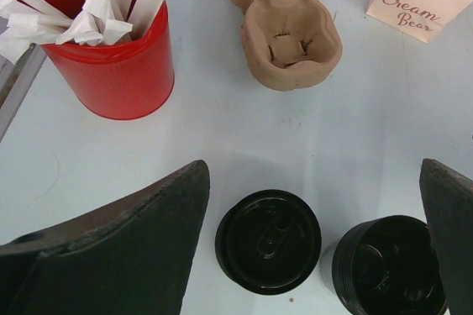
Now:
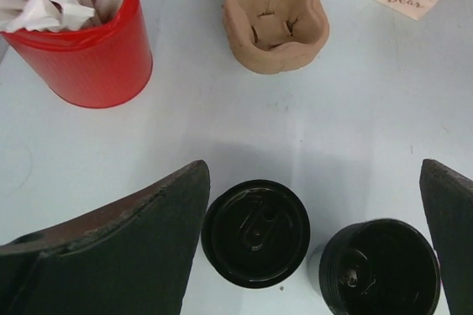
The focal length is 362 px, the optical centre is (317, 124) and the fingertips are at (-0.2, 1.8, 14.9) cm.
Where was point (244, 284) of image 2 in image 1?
[257, 290]
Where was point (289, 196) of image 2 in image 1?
[301, 206]
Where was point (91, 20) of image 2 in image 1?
[126, 35]
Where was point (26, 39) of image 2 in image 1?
[66, 52]
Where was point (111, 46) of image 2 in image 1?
[140, 60]
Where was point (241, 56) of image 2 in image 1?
[258, 73]
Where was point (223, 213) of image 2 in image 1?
[237, 223]
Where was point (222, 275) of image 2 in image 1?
[236, 281]
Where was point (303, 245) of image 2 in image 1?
[315, 253]
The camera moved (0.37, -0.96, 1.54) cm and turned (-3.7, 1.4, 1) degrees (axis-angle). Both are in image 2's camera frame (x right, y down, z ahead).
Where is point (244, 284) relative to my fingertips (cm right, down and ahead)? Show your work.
In image 1: (257, 290)
Lens distortion: small
With the camera's turn undone = (257, 290) rotated by (3.7, -1.4, -1) degrees = (252, 264)
Shift in y = 264 - 284 = -20 px
Pixels from centre = 264 - 124 = 140 px
Depth = (focal length × move down - pixels from centre × move ahead) / shift = (362 × (-0.96) - 140 × 1.54) / (-20) = (-347.52 - 215.6) / (-20) = -563.12 / (-20) = 28.2 cm
Right of the camera = (x - centre x) × depth / focal length = (244 - 317) × 28.2 / 362 = -5.7 cm
Down from the camera = (y - centre y) × depth / focal length = (284 - 124) × 28.2 / 362 = 12.5 cm
From the fingertips = (right, down, depth) - fingertips = (-5.7, 12.5, 28.2) - (-0.2, 1.8, 14.9) = (-5.5, 10.7, 13.3) cm
Between the fingers? no
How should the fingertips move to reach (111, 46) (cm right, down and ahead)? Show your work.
In image 1: (140, 60)
Lens distortion: small, but the point shifts too little to triangulate reliably
Depth by eye ≈ 28.0 cm
Right of the camera ≈ -16.1 cm
Down from the camera ≈ -6.1 cm
From the fingertips = (right, down, depth) - fingertips = (-16.1, -6.1, 28.0) - (-0.2, 1.8, 14.9) = (-15.9, -7.9, 13.1) cm
Between the fingers? no
